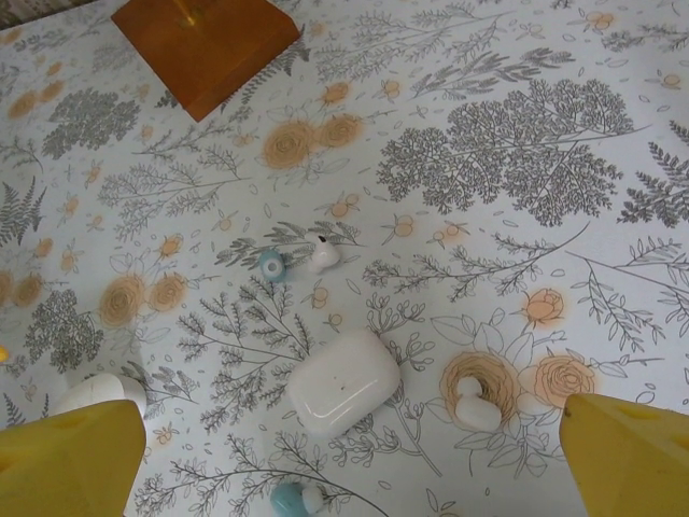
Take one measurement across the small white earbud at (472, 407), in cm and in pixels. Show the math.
Actual size: about 1.6 cm
Endpoints: (458, 419), (484, 399)
Size in the image = sqrt((484 - 458)^2 + (419 - 399)^2) = 33 px
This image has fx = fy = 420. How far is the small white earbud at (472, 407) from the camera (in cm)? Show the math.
Distance = focal length * actual size / size in the image = 420 * 1.6 / 33 = 20.4 cm
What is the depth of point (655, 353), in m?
0.200
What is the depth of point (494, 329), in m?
0.227
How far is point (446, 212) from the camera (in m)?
0.262
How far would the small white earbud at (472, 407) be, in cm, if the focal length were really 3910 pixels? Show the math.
Distance = focal length * actual size / size in the image = 3910 * 1.6 / 33 = 189.6 cm
